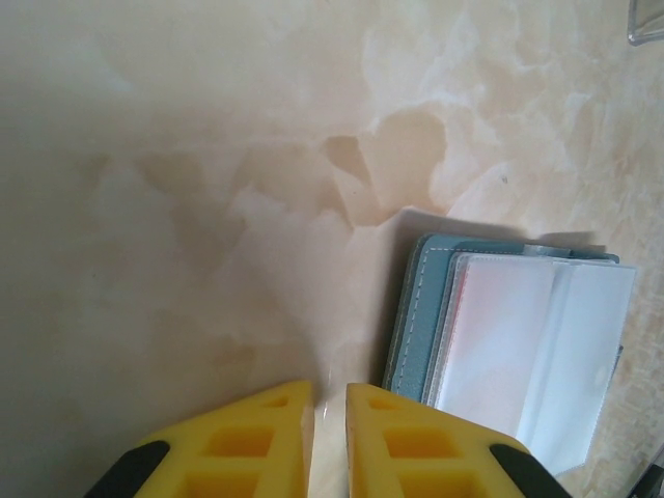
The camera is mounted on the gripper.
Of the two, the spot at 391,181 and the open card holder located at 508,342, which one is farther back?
The open card holder located at 508,342
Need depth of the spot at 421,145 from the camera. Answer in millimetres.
102 mm
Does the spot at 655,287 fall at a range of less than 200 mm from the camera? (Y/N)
N
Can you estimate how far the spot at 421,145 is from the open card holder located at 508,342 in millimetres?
70 mm
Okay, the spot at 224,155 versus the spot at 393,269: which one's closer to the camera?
The spot at 224,155
